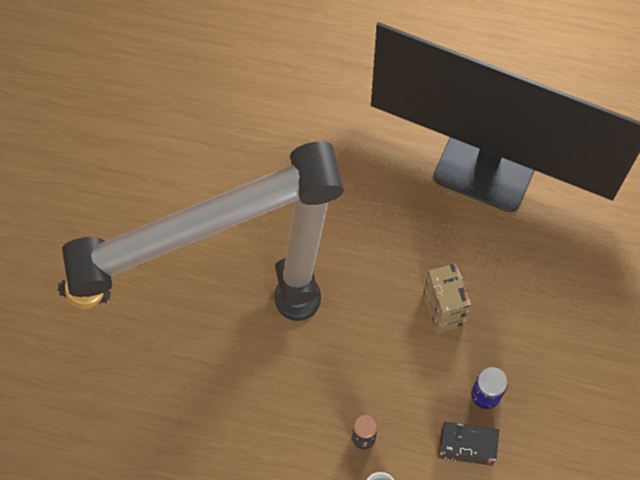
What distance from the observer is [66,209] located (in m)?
2.988

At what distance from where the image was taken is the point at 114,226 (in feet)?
9.751

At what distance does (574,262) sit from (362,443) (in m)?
0.678

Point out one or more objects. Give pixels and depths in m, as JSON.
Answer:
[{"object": "box", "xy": [468, 443], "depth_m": 2.703}, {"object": "can", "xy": [364, 431], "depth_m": 2.657}]

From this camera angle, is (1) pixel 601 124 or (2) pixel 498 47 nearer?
(1) pixel 601 124

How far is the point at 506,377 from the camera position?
2.705 m

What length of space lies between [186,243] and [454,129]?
86.4cm

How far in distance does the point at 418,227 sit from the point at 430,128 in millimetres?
237

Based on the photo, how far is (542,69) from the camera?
10.228 feet

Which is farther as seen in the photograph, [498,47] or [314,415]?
[498,47]

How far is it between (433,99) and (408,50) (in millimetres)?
185

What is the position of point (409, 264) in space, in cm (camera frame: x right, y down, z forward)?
(21.1, 5.8, 293.4)

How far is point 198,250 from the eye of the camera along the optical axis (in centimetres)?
294.9

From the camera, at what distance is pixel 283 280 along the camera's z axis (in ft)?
9.015

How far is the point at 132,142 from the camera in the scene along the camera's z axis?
3051 mm

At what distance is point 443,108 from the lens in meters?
2.824

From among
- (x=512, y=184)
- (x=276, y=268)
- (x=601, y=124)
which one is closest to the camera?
(x=601, y=124)

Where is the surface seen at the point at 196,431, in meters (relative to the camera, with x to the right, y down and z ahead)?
(-0.278, 0.430, 2.794)
